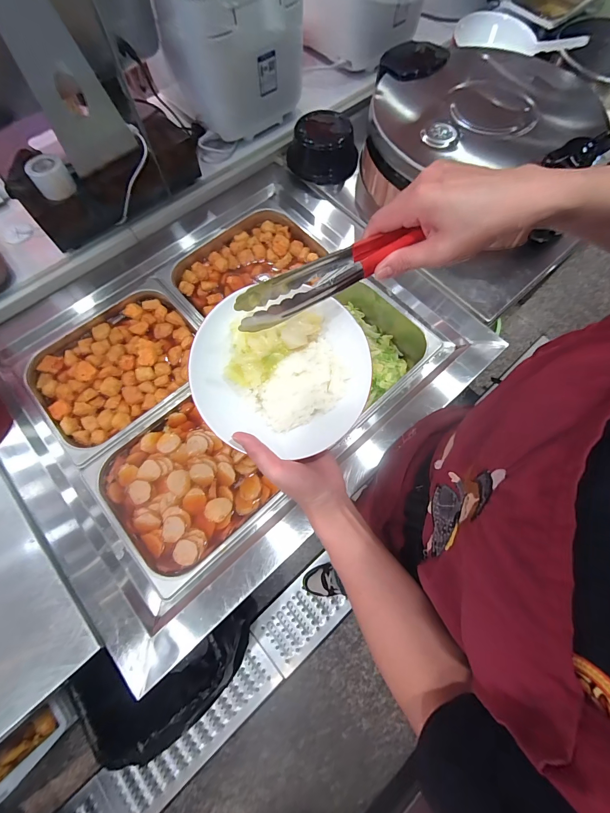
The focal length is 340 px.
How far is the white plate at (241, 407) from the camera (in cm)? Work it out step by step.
Opposite edges: (188, 376), (371, 376)
Actual size ≈ 20.6 cm
Size in pixels = 371 − 188 = 183 px
Depth = focal length × actual size ÷ size in pixels = 340 × 20.6 ÷ 183 = 38.3 cm
